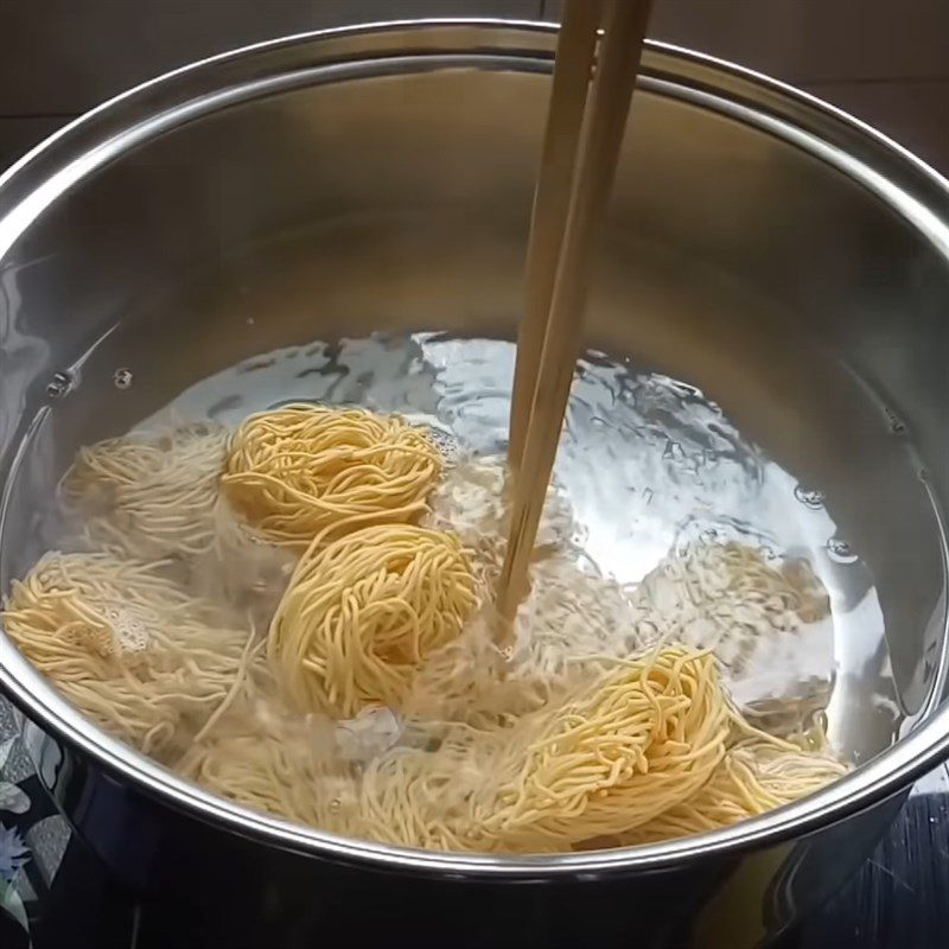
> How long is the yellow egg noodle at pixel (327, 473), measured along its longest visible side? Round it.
3 inches.
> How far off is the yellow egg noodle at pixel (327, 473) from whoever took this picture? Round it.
26 inches.
